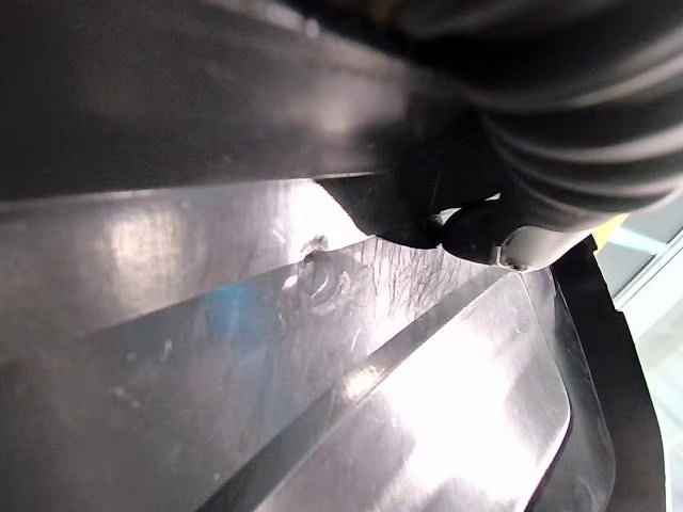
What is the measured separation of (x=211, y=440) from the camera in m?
0.069

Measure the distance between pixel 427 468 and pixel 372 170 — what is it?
93 millimetres

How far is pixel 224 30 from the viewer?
0.040m

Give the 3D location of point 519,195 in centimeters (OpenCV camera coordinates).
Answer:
(3.7, -1.6, 7.1)

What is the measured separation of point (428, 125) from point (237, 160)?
53mm

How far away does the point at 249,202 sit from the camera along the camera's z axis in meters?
0.069

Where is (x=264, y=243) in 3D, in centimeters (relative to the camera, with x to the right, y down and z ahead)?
(-2.0, -0.5, 7.4)

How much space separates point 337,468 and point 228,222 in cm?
6.6

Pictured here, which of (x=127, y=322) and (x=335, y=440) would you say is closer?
(x=127, y=322)

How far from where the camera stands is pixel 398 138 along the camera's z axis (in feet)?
0.308

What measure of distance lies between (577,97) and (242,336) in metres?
0.076

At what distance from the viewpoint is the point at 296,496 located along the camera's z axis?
2.96 inches

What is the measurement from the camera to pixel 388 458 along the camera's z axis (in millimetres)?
92

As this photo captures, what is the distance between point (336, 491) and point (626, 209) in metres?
0.087

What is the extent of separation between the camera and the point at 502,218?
83mm

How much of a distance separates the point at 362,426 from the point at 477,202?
7.6 cm

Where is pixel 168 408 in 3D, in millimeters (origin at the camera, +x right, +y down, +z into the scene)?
(-36, 28, 64)

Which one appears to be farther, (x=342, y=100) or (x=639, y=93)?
(x=342, y=100)

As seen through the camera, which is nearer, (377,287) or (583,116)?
(583,116)

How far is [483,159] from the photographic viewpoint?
0.313 ft

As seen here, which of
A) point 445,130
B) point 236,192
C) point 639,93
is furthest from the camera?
point 445,130

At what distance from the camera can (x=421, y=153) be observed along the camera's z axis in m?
0.106

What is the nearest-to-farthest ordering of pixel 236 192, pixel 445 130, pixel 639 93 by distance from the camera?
pixel 639 93 → pixel 236 192 → pixel 445 130
